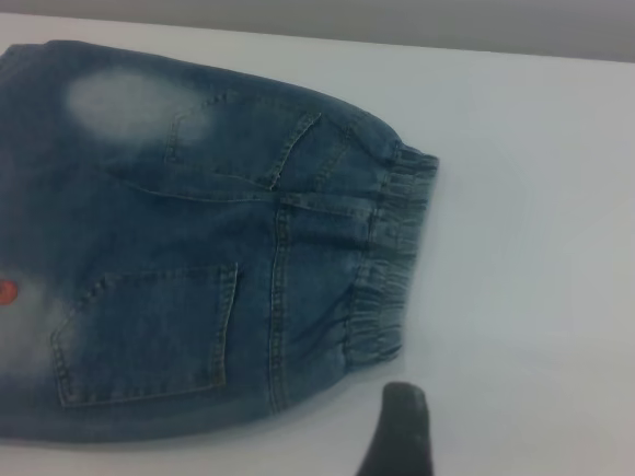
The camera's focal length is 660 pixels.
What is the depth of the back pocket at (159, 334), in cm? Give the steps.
Real size ≈ 12.6 cm
Edge pixels: (51, 343), (226, 330)
Size in the image = sqrt((226 - 51)^2 + (343 - 330)^2) = 175 px
Distance = focal length * real size / size in the image = 660 * 12.6 / 175 = 47.5 cm
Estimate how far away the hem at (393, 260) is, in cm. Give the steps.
Real size ≈ 4.1 cm
Edge pixels: (364, 255), (413, 265)
Size in the image = sqrt((413 - 364)^2 + (265 - 255)^2) = 50 px
Distance = focal length * real size / size in the image = 660 * 4.1 / 50 = 54.1 cm
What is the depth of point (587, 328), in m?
0.503
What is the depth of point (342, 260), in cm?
53.4
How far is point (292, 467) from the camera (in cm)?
43.8
